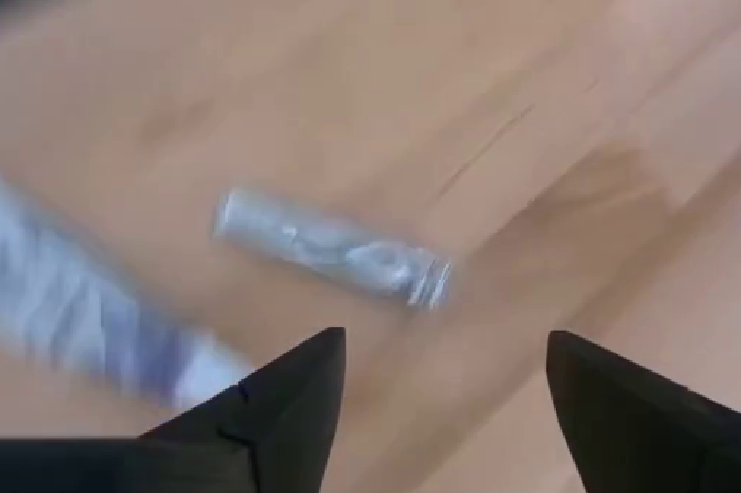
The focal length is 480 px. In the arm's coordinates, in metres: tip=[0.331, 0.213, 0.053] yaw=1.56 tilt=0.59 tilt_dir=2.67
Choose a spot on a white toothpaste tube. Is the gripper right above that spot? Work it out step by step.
White toothpaste tube: at (38, 290)
Going straight down, the gripper lands at: (389, 343)
Gap right in the image ≈ -0.104 m
Gap up in the image ≈ 0.015 m
Image right, in the arm's axes = (cos(yaw), sin(yaw)) = (cos(1.56), sin(1.56)) = (0.011, 1.000)
Image up, in the arm's axes = (-sin(yaw), cos(yaw)) = (-1.000, 0.011)
Move = gap right · image right + gap up · image up = -0.104 · (0.011, 1.000) + 0.015 · (-1.000, 0.011) = (-0.016, -0.104) m
New position = tip + move = (0.331, 0.213) + (-0.016, -0.104) = (0.315, 0.109) m
Distance to move = √((-0.016)² + (-0.104)²) = 0.105 m
Lined up (within 0.02 m)? 0.105 ≥ 0.02, so no
